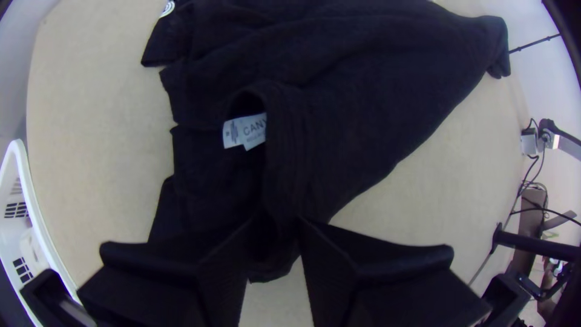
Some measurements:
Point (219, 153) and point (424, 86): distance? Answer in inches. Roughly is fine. Roughly 8 inches.
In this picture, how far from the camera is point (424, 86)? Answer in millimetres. That's 151 millimetres.
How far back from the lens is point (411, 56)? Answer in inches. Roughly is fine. Roughly 6 inches from the viewpoint.
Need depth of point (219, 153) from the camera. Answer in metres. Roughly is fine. Estimated at 0.13 metres.
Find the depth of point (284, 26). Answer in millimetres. Depth: 133 millimetres.
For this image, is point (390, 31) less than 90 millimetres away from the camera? no
